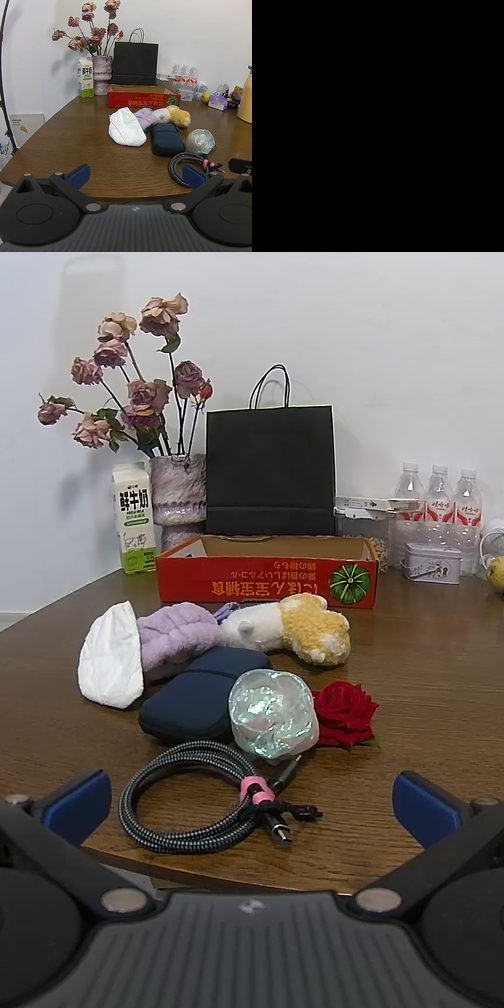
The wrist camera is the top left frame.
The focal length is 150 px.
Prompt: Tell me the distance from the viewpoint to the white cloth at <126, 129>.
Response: Approximately 0.36 metres.

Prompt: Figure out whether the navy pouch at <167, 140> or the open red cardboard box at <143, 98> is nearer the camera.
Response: Pretty sure it's the navy pouch.

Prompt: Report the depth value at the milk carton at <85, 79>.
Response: Looks like 0.75 metres.

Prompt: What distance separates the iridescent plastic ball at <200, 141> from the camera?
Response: Somewhere near 0.27 metres.

